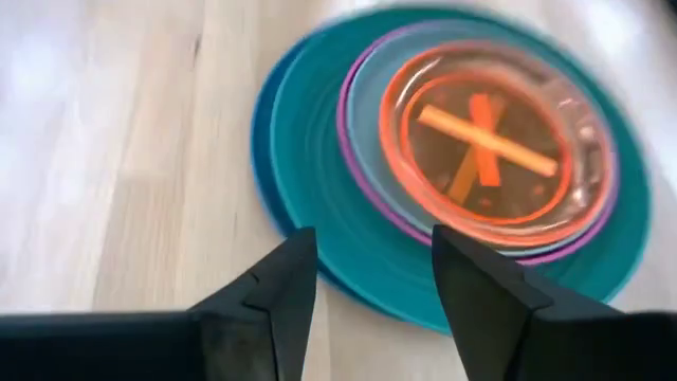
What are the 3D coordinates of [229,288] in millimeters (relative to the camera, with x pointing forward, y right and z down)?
(66, -21, 19)

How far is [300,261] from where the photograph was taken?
8.1 cm

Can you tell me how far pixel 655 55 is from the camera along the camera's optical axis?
31.3 cm

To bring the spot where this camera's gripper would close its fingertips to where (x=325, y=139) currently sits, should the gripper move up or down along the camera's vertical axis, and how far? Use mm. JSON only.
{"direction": "up", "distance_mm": 51}

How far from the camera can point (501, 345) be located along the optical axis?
2.67 inches

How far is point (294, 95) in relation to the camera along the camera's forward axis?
0.735ft

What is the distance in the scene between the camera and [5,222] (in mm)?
196

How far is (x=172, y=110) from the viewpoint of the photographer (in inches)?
9.28

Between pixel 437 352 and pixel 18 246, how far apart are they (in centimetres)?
24.8

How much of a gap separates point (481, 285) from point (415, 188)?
12.2 cm

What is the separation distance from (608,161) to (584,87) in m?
0.062

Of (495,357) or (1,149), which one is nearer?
(495,357)

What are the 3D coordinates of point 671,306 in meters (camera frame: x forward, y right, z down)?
(0.224, 0.220, 0.077)

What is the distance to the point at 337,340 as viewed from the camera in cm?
19.5

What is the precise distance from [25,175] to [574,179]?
33.9cm

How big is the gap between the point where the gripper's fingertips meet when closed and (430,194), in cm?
9.7

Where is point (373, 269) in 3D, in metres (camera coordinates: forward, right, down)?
(0.189, 0.020, 0.044)

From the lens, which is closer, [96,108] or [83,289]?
[83,289]

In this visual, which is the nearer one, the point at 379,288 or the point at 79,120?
the point at 379,288

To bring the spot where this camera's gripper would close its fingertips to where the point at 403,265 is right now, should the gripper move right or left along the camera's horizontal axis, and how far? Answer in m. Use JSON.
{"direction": "right", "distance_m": 0.027}

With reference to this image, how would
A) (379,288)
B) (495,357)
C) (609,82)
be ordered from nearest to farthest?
(495,357)
(379,288)
(609,82)

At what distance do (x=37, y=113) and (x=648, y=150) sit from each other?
1.474 ft

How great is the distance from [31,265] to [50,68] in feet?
0.461

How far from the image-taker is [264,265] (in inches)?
3.01

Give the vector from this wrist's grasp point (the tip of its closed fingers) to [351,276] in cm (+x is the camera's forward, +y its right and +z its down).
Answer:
(7.5, -0.3, 2.8)

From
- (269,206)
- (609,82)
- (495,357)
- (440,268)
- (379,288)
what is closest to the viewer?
(495,357)

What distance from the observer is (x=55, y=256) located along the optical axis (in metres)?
0.193
